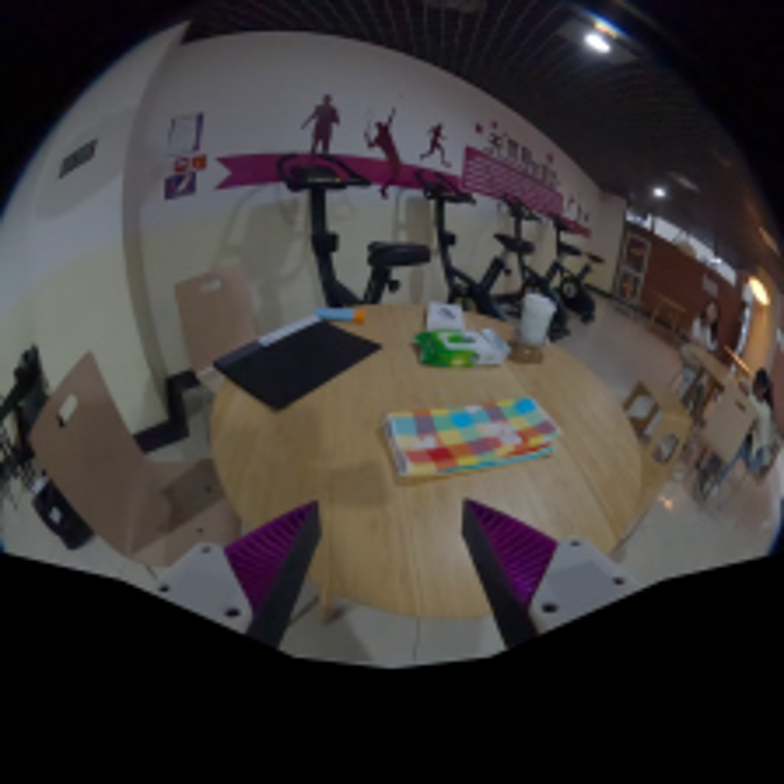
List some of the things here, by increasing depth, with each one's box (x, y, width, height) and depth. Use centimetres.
1. colorful checkered cloth: [385, 399, 175, 77]; 45.1 cm
2. black mat: [214, 322, 168, 88]; 58.0 cm
3. green wet wipes pack: [416, 329, 92, 39]; 67.3 cm
4. white cup: [518, 294, 38, 52]; 69.3 cm
5. white small box: [427, 301, 39, 31]; 85.1 cm
6. wooden chair: [175, 266, 84, 150]; 118.5 cm
7. black exercise bike: [276, 154, 154, 154]; 136.5 cm
8. black exercise bike: [416, 168, 92, 154]; 221.7 cm
9. black exercise bike: [497, 196, 73, 144]; 302.1 cm
10. black exercise bike: [560, 252, 46, 70]; 388.1 cm

